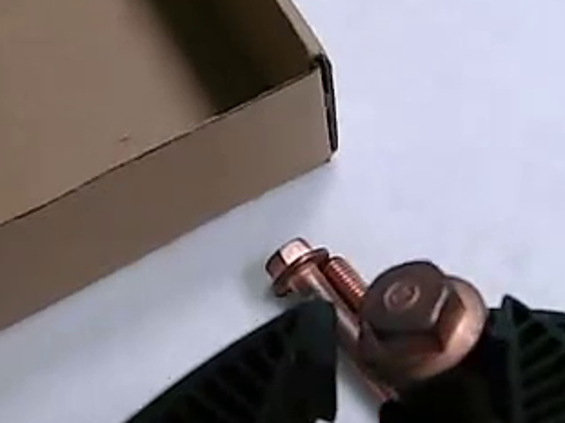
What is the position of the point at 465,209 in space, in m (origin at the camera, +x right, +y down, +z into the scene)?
(0.060, -0.001, 0.263)

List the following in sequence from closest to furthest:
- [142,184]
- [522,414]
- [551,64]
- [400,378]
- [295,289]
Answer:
[522,414] → [400,378] → [142,184] → [295,289] → [551,64]

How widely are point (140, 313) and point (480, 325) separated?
0.154m

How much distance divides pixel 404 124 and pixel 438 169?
0.070ft

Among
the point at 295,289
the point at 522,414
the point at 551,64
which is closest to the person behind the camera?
the point at 522,414

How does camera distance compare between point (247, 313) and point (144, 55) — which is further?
point (144, 55)

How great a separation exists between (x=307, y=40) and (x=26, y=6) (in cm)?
13.7

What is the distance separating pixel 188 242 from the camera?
0.267 meters

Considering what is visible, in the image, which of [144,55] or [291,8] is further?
[144,55]

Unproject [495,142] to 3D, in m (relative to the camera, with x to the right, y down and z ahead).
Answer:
(0.072, -0.024, 0.274)

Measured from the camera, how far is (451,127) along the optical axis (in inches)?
10.96

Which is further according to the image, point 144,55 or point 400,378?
point 144,55

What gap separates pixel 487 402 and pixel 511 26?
208mm

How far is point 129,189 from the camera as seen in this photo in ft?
0.733

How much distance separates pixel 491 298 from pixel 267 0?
0.112 meters

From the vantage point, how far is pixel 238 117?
0.728ft

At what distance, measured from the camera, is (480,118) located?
279 millimetres

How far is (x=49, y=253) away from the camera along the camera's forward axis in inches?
9.05

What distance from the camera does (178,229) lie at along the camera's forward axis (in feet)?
0.834

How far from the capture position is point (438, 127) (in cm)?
27.9

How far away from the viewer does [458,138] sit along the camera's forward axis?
27.6 cm

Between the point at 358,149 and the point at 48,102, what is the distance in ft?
0.356

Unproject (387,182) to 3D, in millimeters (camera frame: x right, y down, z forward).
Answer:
(35, -10, 271)
